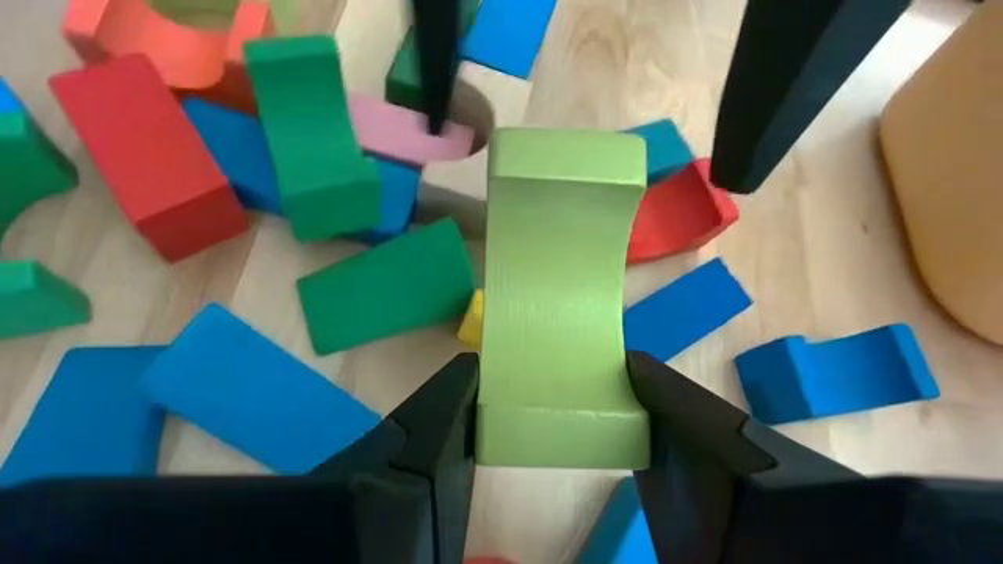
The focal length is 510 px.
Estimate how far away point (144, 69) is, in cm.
16.5
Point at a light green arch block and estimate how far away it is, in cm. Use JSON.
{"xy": [560, 298], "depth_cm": 10.3}
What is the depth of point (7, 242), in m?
0.165
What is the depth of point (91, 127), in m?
0.155
